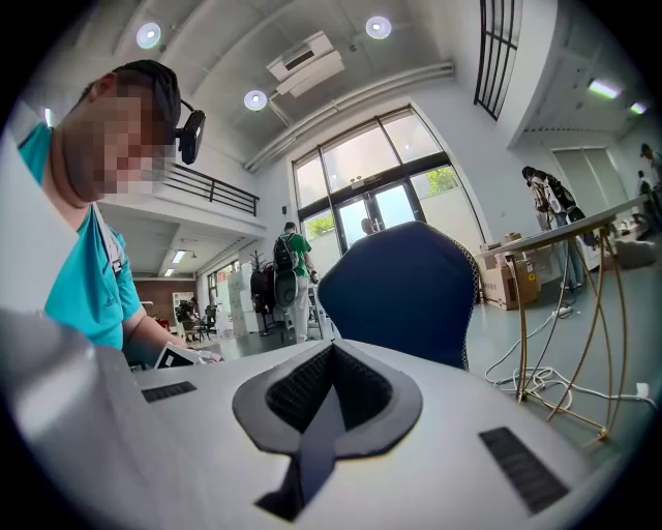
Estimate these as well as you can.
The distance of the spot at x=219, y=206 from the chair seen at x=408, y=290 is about 388 cm.
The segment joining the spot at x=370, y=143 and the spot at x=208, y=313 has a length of 739 cm.
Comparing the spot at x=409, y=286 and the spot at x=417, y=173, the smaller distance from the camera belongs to the spot at x=409, y=286.
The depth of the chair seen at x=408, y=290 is 38 cm.
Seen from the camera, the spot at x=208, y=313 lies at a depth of 468 cm.
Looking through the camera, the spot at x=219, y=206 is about 284 cm away.
